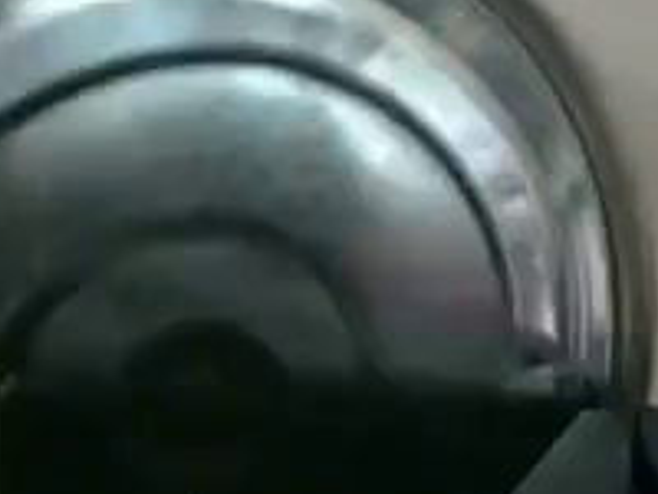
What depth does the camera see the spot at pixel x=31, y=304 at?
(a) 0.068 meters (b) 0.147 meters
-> b
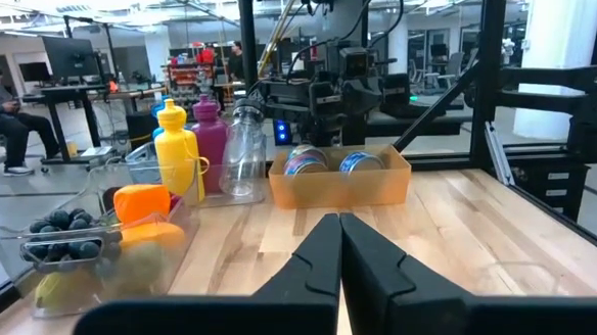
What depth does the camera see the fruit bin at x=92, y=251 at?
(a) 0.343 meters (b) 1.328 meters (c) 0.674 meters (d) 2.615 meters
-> a
